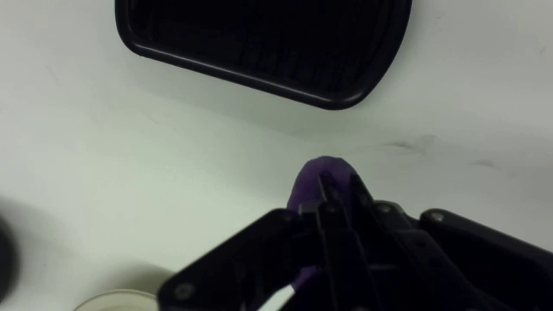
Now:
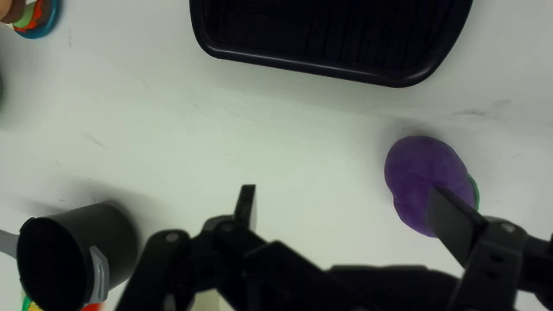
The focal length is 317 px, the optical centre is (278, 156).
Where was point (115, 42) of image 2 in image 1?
[24, 24]
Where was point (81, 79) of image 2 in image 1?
out of view
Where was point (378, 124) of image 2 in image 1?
[309, 147]
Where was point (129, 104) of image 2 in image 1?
[31, 97]
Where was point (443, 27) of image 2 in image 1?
[376, 55]
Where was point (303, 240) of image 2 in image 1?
hidden
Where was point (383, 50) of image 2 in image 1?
[319, 72]
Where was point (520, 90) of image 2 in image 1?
[445, 127]
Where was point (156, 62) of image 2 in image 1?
[71, 53]
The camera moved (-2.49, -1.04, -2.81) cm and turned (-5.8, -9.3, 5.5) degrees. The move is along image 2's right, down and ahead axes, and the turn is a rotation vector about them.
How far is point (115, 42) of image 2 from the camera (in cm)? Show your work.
Match in image 1: (24, 24)
Lens distortion: small
Without the rotation = (24, 24) rotated by (5.8, 9.3, -5.5) degrees = (79, 23)
Parallax in x = 79 - 115 = -36 px
Pixels from centre = 79 - 278 = -199 px
Depth = (focal length * move right - pixels from centre * move ahead) / parallax = (317 * (-2.49) - (-199) * (-2.81)) / (-36) = (-789.33 - 559.19) / (-36) = -1348.52 / (-36) = 37.5 cm
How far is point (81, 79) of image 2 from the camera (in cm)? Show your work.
Match in image 1: out of view, so can't triangulate
Estimated depth ≈ 40.5 cm
